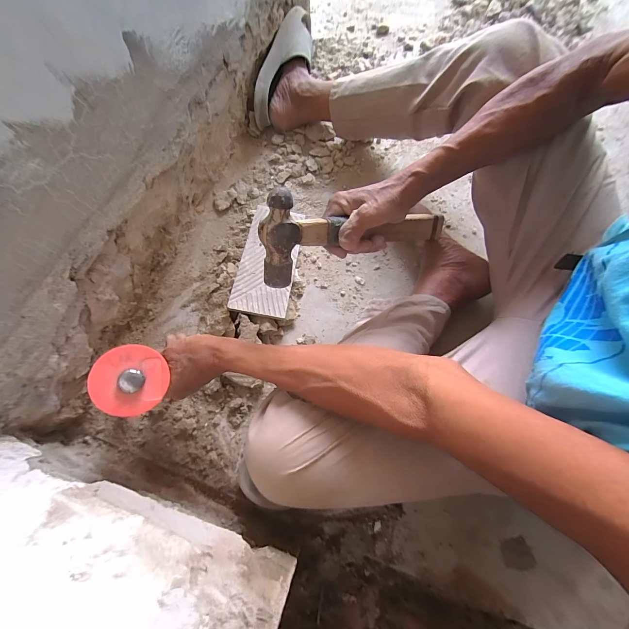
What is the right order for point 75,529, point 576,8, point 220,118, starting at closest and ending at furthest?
point 75,529 → point 220,118 → point 576,8

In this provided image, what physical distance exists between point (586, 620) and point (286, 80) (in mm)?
961

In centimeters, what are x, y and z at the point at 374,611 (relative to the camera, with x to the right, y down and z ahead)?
(8.2, 40.5, 40.8)

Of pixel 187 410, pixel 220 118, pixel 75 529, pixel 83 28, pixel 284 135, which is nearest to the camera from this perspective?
pixel 75 529

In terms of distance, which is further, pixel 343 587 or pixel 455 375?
pixel 343 587

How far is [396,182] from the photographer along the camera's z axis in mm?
361

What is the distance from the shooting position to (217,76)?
48.4 cm

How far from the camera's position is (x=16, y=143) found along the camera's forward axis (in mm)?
269

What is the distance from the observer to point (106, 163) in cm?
34.9

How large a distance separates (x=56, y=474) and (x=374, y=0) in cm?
119.9

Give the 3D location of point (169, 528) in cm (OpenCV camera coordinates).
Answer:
(-13.6, 20.1, 28.2)

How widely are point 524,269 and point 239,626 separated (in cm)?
44.8

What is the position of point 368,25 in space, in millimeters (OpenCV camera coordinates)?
(139, -751, 779)

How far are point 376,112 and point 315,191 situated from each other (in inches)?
6.76

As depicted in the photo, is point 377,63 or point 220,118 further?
point 377,63

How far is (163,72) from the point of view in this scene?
381mm

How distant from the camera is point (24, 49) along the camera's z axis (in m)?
0.26

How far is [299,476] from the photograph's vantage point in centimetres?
30.0

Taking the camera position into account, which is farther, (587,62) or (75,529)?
(587,62)

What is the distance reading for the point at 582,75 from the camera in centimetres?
30.5

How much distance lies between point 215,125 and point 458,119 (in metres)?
0.40

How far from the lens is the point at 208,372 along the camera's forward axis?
36.1 centimetres

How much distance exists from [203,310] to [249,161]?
1.137 ft
